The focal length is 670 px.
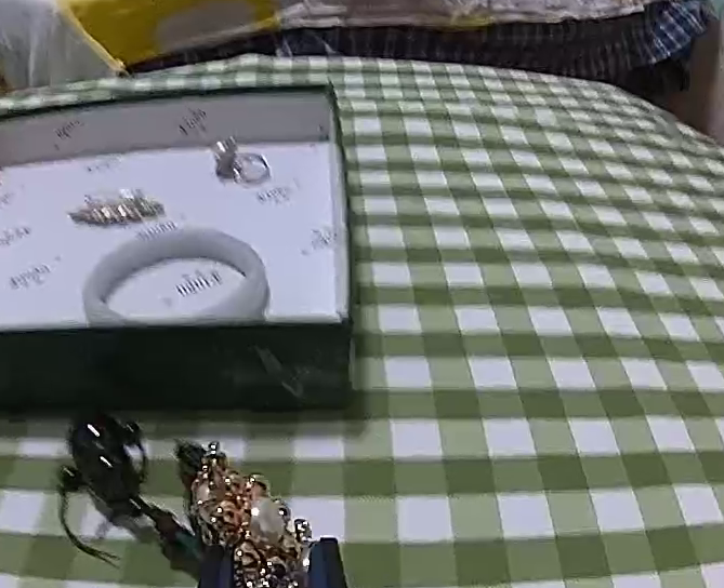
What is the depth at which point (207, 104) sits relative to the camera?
1.149 feet

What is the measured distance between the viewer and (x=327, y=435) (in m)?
0.195

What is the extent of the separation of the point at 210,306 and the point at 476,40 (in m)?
0.763

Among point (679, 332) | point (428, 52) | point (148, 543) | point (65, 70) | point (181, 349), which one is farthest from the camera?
point (428, 52)

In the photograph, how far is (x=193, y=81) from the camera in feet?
1.693

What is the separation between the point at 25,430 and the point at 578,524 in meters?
0.172

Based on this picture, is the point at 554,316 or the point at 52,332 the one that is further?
the point at 554,316

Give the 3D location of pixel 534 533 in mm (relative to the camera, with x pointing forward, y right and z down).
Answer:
(168, 48, 63)

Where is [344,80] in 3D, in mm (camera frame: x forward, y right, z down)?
(517, -10, -173)

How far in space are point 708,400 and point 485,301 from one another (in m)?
0.093

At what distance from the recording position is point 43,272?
261 mm

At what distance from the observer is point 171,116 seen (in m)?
0.351

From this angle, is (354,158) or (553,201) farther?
(354,158)

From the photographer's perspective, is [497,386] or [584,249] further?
[584,249]

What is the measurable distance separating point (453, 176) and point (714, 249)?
0.459 ft

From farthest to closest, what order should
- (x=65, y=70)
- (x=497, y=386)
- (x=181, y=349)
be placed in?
(x=65, y=70) → (x=497, y=386) → (x=181, y=349)

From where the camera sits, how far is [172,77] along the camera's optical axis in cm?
52.4

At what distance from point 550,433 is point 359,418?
6.0 cm

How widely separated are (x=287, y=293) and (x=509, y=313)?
0.275ft

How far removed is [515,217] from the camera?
12.12 inches

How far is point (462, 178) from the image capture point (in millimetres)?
337

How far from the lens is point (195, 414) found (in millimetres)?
198

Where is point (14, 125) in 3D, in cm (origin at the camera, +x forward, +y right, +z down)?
(34.3, -19.7, -10.6)
